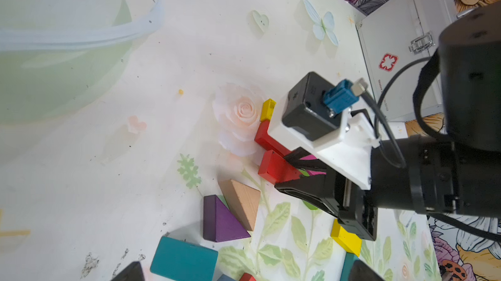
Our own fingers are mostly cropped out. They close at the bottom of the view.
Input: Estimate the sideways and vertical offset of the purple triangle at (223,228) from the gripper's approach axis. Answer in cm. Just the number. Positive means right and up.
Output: [-2.5, -6.1]
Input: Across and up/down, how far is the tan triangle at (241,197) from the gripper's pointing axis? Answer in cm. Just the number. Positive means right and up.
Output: [-0.8, -4.8]
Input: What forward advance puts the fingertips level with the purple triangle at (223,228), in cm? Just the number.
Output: 8.8
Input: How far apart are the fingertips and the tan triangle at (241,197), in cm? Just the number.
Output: 12.7
